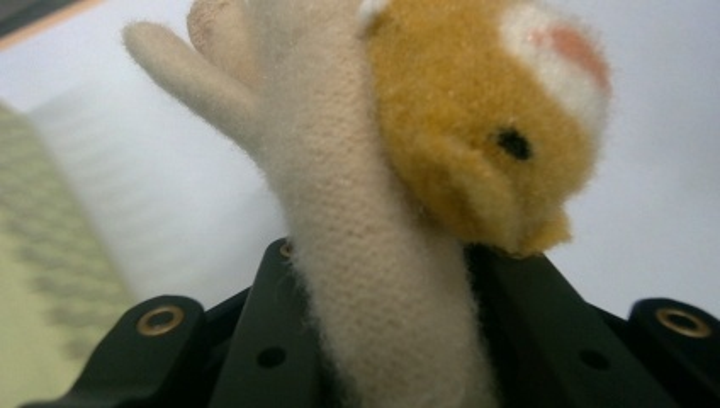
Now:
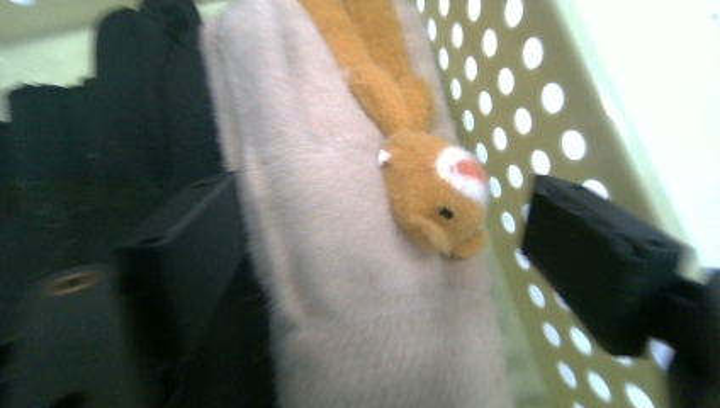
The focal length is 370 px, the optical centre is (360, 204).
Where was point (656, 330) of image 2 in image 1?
on the gripper
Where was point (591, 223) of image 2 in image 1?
on the gripper
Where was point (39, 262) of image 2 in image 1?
out of view
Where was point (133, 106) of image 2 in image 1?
out of view
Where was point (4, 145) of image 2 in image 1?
out of view
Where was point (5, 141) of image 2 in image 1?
out of view
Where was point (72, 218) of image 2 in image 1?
out of view
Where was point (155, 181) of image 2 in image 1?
out of view
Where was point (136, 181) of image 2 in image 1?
out of view
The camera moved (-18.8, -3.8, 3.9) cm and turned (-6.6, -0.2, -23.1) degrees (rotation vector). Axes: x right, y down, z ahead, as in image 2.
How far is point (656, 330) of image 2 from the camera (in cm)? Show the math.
Same point in image 1: it moves with the camera, so can't triangulate
Depth by eye ≈ 6.9 cm
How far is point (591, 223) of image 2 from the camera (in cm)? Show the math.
Same point in image 1: it moves with the camera, so can't triangulate
Depth by eye ≈ 7.5 cm
